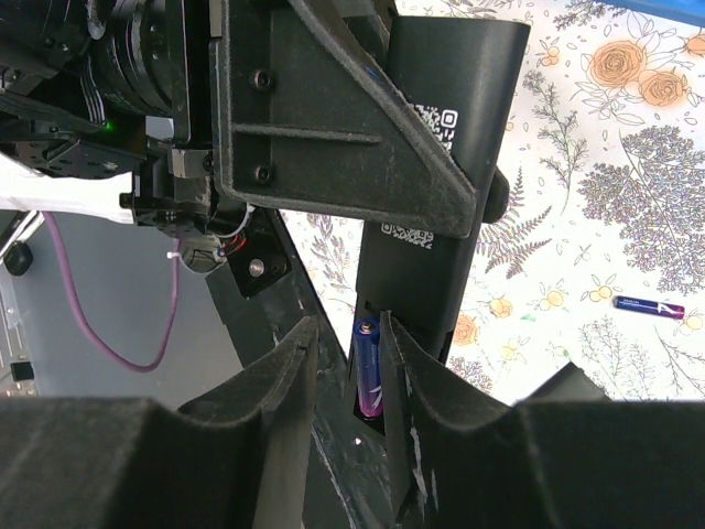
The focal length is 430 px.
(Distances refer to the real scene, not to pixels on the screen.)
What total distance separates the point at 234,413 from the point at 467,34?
10.3 centimetres

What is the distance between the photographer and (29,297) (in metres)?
0.69

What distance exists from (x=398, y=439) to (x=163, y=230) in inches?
14.61

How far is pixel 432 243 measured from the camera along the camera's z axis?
0.13 meters

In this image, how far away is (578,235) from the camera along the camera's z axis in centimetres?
35.2

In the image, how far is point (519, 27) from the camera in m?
0.10

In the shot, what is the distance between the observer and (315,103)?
13.2 centimetres

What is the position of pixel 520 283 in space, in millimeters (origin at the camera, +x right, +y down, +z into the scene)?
(143, 12, 369)

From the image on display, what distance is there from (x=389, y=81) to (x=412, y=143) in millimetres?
21

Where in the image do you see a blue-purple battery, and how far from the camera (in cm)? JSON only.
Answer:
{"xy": [367, 369], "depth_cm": 15.9}

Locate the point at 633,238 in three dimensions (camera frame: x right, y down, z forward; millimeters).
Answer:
(220, -24, 335)

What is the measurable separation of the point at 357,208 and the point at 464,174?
3.3cm

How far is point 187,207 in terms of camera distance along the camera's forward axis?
0.38 metres

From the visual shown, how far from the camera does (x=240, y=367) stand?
1.611 ft

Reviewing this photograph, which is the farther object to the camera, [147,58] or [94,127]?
[94,127]

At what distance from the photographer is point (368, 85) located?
4.67 inches

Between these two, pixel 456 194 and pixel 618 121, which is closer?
pixel 456 194

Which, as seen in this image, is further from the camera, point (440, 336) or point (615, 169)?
point (615, 169)
